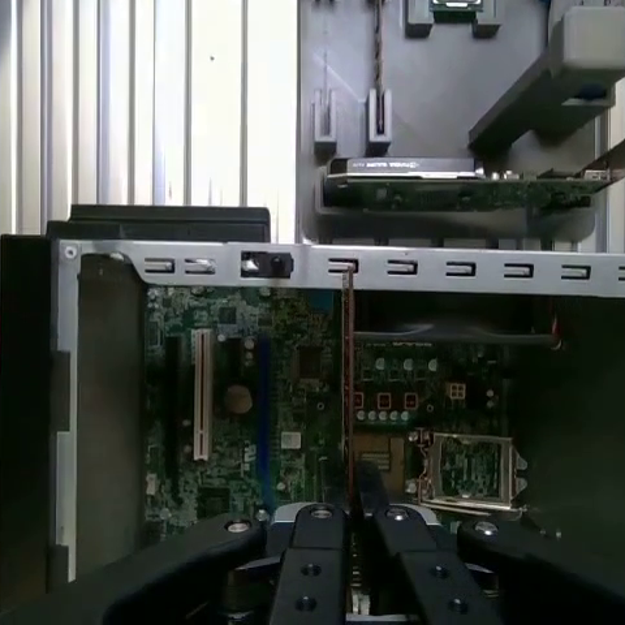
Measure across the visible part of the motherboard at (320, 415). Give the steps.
True size ≈ 24.9 cm
Endpoints: (145, 415), (507, 415)
Apparent size = 507 - 145 = 362 px
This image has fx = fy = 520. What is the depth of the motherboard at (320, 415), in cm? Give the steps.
Depth = focal length × true size / apparent size = 520 × 24.9 / 362 = 35.8 cm
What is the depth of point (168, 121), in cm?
35.8
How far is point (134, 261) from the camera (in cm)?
19.2
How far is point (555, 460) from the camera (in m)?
0.294
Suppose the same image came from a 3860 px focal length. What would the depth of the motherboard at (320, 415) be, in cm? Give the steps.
Depth = focal length × true size / apparent size = 3860 × 24.9 / 362 = 265.5 cm
